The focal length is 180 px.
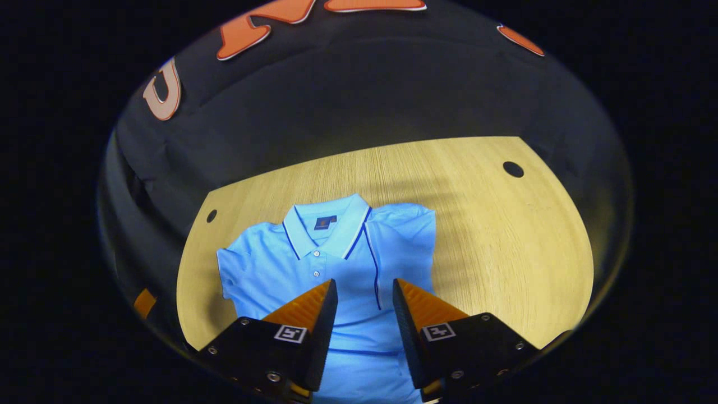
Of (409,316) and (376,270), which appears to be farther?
(376,270)

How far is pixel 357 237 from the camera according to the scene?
272 mm

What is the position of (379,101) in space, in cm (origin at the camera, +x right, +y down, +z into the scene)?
(3.6, -21.9, 27.6)

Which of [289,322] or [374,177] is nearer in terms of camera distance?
[289,322]

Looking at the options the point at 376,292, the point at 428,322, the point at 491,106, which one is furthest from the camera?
the point at 491,106

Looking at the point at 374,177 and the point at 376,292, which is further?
the point at 374,177

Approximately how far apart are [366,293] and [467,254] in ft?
0.512

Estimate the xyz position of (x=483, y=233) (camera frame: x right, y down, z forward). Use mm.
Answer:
(191, 47, 226)

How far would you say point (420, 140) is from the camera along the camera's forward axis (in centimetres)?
39.2

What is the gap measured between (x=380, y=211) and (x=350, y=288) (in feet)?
0.464

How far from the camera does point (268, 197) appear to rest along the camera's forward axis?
0.397 metres

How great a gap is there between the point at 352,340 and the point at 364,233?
18.4 centimetres

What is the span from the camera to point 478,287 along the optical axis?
182 mm

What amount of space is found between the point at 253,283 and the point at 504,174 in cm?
53.9

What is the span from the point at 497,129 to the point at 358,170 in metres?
0.385

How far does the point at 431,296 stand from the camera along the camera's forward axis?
0.355 feet

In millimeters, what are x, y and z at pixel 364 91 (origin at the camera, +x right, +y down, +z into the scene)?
(8, -229, 255)

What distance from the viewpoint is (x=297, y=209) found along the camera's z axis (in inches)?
13.24

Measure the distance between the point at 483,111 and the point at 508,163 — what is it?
0.143 m

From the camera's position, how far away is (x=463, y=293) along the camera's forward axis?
18.4cm

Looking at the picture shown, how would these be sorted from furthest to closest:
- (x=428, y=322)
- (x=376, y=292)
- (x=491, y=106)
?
(x=491, y=106) > (x=376, y=292) > (x=428, y=322)

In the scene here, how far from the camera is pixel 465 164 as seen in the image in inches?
12.59

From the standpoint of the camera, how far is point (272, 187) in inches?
16.30
